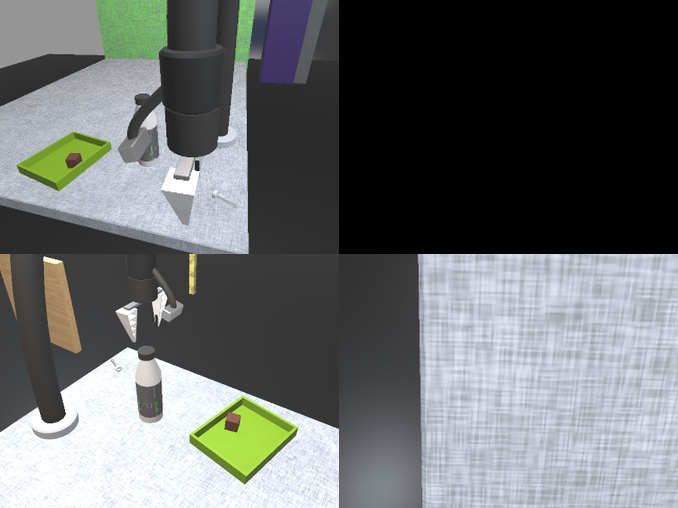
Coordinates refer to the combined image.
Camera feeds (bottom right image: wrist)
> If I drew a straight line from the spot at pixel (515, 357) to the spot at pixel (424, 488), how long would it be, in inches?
Close to 2.7 inches.
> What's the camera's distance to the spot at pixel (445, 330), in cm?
It's roughly 13.6 centimetres from the lens.
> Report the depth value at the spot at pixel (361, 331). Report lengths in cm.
About 88.3 centimetres from the camera.
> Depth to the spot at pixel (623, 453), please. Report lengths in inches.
Roughly 6.1 inches.
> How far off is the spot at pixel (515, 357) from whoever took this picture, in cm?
Approximately 14.1 centimetres.
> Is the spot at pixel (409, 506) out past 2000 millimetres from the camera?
no
